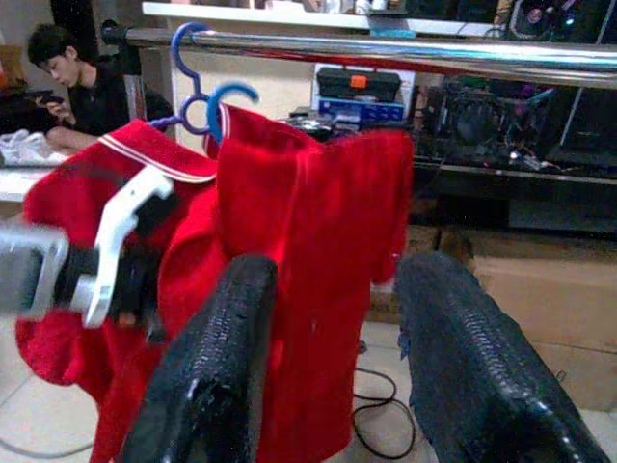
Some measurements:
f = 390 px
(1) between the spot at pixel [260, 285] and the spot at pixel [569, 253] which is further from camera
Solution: the spot at pixel [569, 253]
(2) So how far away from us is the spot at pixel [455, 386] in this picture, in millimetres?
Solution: 67 mm
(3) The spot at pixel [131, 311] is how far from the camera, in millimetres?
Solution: 289 mm
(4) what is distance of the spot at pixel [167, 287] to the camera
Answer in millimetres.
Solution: 285 mm
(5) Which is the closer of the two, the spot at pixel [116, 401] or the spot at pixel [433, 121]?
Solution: the spot at pixel [116, 401]
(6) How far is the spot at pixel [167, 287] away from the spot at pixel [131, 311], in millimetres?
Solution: 34 mm
